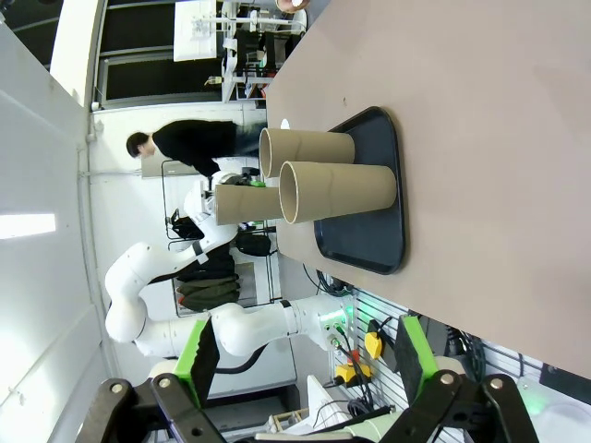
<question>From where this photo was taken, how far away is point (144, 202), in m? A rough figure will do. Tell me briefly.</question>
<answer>The z-distance from the camera to point (144, 202) is 3.8 meters.</answer>
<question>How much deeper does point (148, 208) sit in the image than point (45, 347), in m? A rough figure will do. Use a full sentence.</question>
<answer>Along the viewing axis, point (148, 208) lies beyond point (45, 347) by 1.8 meters.</answer>
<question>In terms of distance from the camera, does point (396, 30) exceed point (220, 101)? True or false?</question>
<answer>False.</answer>
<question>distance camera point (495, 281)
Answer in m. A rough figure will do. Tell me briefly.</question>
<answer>The picture puts point (495, 281) at a depth of 0.3 meters.</answer>
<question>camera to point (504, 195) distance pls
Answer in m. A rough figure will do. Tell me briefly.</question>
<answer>The camera sees point (504, 195) at a depth of 0.3 meters.</answer>
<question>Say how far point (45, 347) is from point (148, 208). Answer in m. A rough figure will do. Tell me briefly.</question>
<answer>The estimated distance from point (148, 208) to point (45, 347) is 2.2 meters.</answer>
